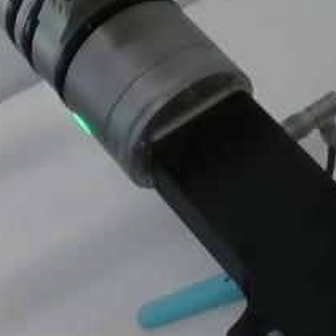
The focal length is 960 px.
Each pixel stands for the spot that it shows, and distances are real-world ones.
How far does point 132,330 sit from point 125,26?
0.204 m

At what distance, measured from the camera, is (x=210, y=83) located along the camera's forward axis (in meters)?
0.328

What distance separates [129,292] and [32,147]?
0.843 ft

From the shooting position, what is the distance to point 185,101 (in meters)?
0.326

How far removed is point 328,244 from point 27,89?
1.992 ft

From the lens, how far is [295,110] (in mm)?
622

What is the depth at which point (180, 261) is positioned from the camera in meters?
0.527

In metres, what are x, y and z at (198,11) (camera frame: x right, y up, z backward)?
(0.027, 0.141, -0.864)

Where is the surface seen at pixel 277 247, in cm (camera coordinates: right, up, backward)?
(3.4, -2.4, -29.6)

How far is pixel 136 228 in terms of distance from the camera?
577 millimetres

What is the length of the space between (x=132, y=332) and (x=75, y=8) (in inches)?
8.05

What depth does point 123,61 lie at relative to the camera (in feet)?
1.088

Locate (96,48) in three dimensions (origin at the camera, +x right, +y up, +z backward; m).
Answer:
(-0.025, 0.042, -0.338)

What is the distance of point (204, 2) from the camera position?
2.884 ft

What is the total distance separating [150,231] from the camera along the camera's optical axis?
569 mm

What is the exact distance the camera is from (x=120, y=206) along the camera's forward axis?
612mm

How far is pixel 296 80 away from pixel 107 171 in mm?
144
